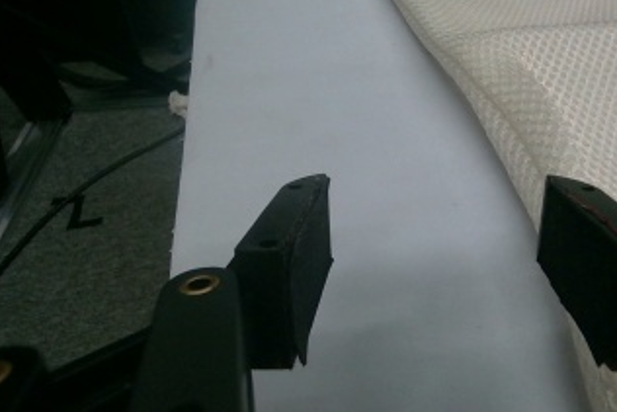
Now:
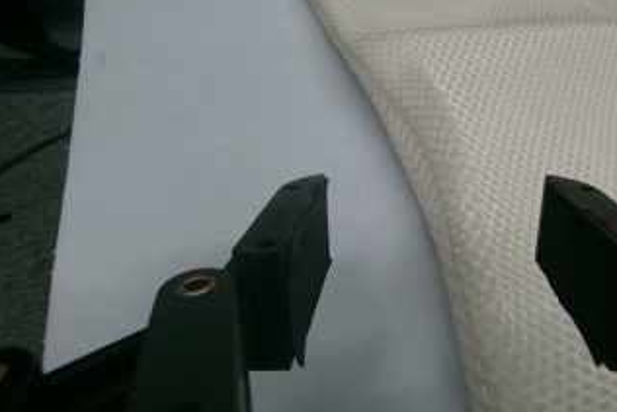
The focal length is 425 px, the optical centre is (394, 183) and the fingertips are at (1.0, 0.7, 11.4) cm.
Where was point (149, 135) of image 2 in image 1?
[253, 129]
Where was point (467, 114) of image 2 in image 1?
[568, 111]
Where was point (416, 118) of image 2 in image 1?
[518, 113]
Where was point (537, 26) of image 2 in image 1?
out of view
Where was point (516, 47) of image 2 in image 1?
out of view
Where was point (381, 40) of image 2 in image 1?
[477, 38]
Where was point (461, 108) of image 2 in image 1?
[562, 105]
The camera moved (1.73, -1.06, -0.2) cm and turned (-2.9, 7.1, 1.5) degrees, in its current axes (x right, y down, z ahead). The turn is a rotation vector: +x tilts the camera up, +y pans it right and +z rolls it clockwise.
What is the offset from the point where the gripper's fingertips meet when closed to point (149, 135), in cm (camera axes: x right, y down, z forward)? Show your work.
In image 1: (253, 129)
Lens distortion: small
With the camera's turn undone = (253, 129) rotated by (2.9, -7.1, -1.5) degrees = (189, 108)
Disparity in x = 189 - 149 = 40 px
Pixels from centre = 189 - 394 = -205 px
Depth = (focal length * move right - pixels from centre * move ahead) / disparity = (425 * 1.73 - (-205) * (-0.2)) / 40 = (735.25 - 41) / 40 = 694.25 / 40 = 17.4 cm
Right of the camera = (x - centre x) * depth / focal length = (149 - 394) * 17.4 / 425 = -10.0 cm
Down from the camera = (y - centre y) * depth / focal length = (135 - 183) * 17.4 / 425 = -2.0 cm
From the fingertips = (right, down, depth) - fingertips = (-10.0, -2.0, 17.4) - (1.0, 0.7, 11.4) = (-11.0, -2.7, 6.0) cm
Between the fingers? no
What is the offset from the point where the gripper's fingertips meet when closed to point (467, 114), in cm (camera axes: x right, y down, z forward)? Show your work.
In image 1: (568, 111)
Lens distortion: small
With the camera's turn undone = (568, 111) rotated by (2.9, -7.1, -1.5) degrees = (508, 88)
Disparity in x = 508 - 467 = 41 px
Pixels from centre = 508 - 394 = 114 px
Depth = (focal length * move right - pixels from centre * move ahead) / disparity = (425 * 1.73 - 114 * (-0.2)) / 41 = (735.25 - (-22.8)) / 41 = 758.05 / 41 = 18.5 cm
Right of the camera = (x - centre x) * depth / focal length = (467 - 394) * 18.5 / 425 = 3.2 cm
Down from the camera = (y - centre y) * depth / focal length = (114 - 183) * 18.5 / 425 = -3.0 cm
From the fingertips = (right, down, depth) - fingertips = (3.2, -3.0, 18.5) - (1.0, 0.7, 11.4) = (2.2, -3.7, 7.1) cm
Between the fingers? no
